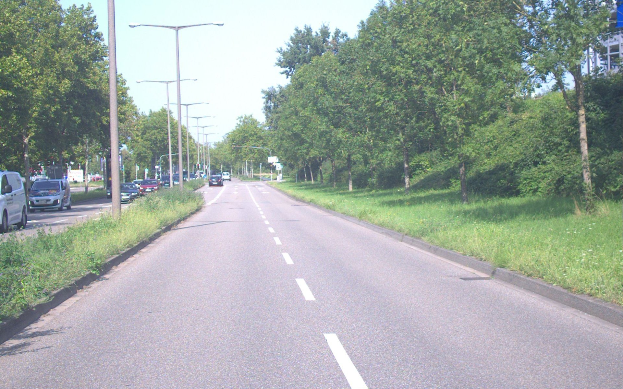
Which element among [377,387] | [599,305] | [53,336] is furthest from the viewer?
[599,305]

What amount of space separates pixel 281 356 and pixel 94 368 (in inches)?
64.3

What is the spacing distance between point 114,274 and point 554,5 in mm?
12841

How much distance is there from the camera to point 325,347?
10.3 metres

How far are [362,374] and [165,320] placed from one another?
396 cm

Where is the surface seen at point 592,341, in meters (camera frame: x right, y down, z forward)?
(2.70, 1.44, 10.63)

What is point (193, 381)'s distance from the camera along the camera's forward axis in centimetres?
860

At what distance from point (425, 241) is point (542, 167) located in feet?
65.0

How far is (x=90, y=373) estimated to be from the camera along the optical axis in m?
8.86

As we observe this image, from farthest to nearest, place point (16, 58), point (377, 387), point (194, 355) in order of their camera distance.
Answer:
point (16, 58) > point (194, 355) > point (377, 387)

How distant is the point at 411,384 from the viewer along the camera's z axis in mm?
8360

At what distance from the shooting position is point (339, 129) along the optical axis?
69.5 meters

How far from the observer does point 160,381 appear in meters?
8.52

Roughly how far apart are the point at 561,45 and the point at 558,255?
1017 centimetres

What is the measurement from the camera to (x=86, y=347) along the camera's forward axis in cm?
1023

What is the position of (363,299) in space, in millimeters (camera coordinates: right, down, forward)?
(694, 1388, 14232)

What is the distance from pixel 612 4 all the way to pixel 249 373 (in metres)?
18.4

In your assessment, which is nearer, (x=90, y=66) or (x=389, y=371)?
(x=389, y=371)

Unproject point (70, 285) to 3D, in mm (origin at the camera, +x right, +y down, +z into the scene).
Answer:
(-2982, 1177, 13871)

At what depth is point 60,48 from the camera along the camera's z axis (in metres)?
75.8

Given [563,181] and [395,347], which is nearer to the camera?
[395,347]

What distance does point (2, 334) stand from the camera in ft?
31.0
